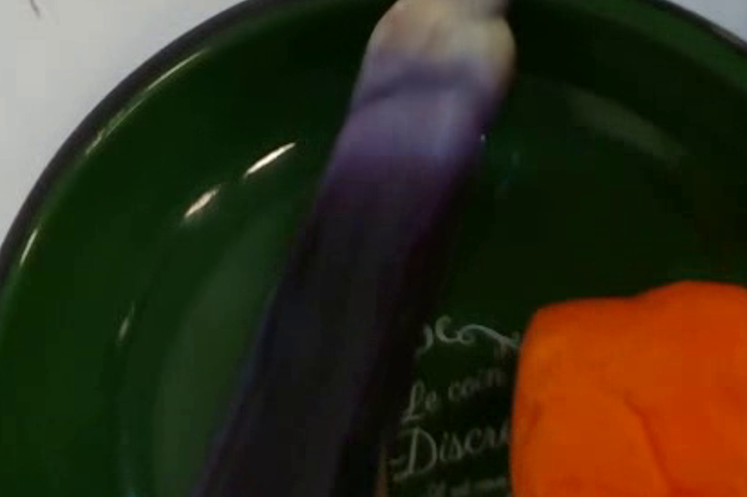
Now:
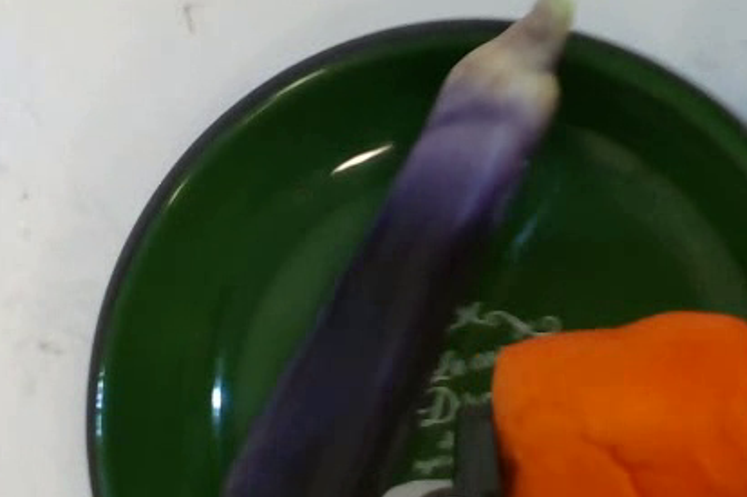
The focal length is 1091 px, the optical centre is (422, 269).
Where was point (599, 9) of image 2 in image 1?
out of view
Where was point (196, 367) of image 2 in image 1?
[96, 448]
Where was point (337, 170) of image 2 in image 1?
[248, 173]
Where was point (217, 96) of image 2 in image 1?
[83, 95]
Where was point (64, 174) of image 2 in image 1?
out of view
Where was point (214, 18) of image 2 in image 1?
out of view
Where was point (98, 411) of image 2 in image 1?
out of view
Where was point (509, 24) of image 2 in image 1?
out of view
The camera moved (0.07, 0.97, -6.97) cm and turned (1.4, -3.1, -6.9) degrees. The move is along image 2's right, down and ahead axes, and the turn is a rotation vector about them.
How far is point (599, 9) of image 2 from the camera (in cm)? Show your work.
In image 1: out of view, so can't triangulate
Depth by eye ~ 33.6 cm
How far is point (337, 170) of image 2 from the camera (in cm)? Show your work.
In image 1: (248, 173)
Lens distortion: small
With the camera's turn undone = (248, 173) rotated by (-1.4, 3.1, 6.9) degrees = (319, 184)
Parallax in x = 319 - 337 = -18 px
Pixels from centre = 319 - 422 = -103 px
Depth = (focal length * move right - pixels from centre * move ahead) / parallax = (1091 * 0.07 - (-103) * (-6.97)) / (-18) = (76.37 - 717.91) / (-18) = -641.54 / (-18) = 35.6 cm
